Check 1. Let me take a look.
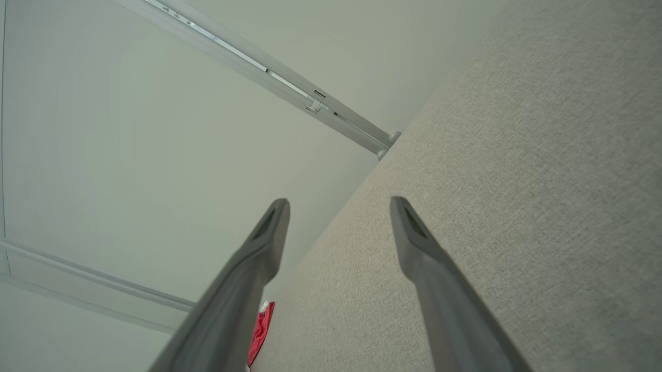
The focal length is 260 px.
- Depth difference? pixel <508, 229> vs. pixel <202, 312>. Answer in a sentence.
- Relative to the camera, pixel <508, 229> is deeper than pixel <202, 312> by 4.6 in.
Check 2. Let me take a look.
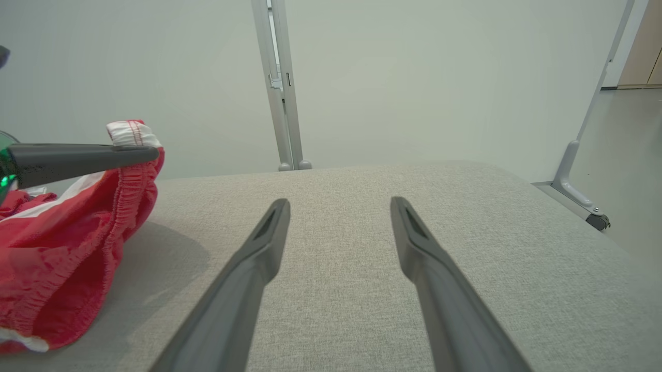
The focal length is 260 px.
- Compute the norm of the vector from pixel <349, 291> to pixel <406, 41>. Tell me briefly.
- distance from pixel <349, 291> to pixel <406, 41> is roughly 25.7 in
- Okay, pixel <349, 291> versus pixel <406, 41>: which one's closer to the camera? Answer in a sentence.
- In the comparison between pixel <349, 291> and pixel <406, 41>, the closer to the camera is pixel <349, 291>.
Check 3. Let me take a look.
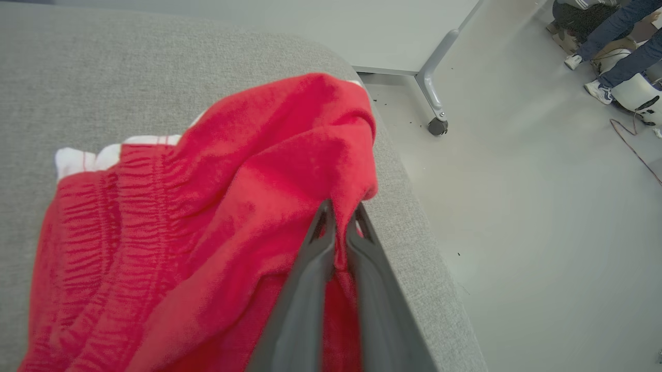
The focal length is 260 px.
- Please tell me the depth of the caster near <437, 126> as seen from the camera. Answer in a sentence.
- The camera is separated from the caster near <437, 126> by 31.6 in.
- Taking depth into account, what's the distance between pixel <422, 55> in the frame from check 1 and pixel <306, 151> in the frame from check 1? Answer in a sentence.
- The 3D distance between pixel <422, 55> in the frame from check 1 and pixel <306, 151> in the frame from check 1 comes to 15.6 in.
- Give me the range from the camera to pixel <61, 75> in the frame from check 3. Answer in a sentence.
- The distance from the camera to pixel <61, 75> in the frame from check 3 comes out to 5.7 in.
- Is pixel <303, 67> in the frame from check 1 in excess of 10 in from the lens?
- Yes
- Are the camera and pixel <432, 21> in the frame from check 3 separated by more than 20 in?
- Yes
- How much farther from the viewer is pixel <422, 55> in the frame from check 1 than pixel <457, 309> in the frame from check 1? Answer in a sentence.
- The distance from the camera to pixel <422, 55> in the frame from check 1 exceeds that to pixel <457, 309> in the frame from check 1 by 22.5 in.
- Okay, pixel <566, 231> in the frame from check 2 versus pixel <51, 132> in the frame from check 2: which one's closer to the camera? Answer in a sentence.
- Between pixel <566, 231> in the frame from check 2 and pixel <51, 132> in the frame from check 2, the one that comes first in depth is pixel <566, 231> in the frame from check 2.
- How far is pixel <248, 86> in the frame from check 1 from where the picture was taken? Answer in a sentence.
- Measured from the camera, pixel <248, 86> in the frame from check 1 is 26.2 in away.
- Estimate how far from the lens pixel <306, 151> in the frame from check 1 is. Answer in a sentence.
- The z-distance from the camera to pixel <306, 151> in the frame from check 1 is 29.6 in.
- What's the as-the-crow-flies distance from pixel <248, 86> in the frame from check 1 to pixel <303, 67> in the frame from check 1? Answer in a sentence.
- distance from pixel <248, 86> in the frame from check 1 to pixel <303, 67> in the frame from check 1 is roughly 6.1 in
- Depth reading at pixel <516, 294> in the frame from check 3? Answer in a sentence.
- The camera sees pixel <516, 294> in the frame from check 3 at a depth of 24.8 in.
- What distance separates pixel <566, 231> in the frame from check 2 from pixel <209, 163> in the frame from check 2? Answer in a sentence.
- The straight-line distance between pixel <566, 231> in the frame from check 2 and pixel <209, 163> in the frame from check 2 is 31.2 in.
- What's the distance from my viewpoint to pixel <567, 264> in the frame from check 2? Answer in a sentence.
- In camera coordinates, pixel <567, 264> in the frame from check 2 has a depth of 9.2 in.
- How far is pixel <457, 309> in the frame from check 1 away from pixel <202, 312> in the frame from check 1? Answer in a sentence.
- Between pixel <457, 309> in the frame from check 1 and pixel <202, 312> in the frame from check 1, the distance is 2.5 in.
